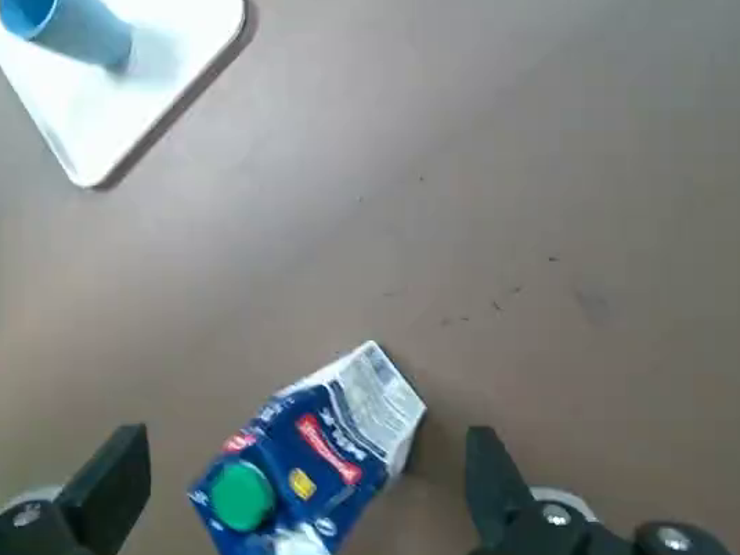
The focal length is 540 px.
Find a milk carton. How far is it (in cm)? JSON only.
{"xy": [306, 469], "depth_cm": 27.9}
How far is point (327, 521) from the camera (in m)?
0.264
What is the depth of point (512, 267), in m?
0.421
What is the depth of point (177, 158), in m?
0.538
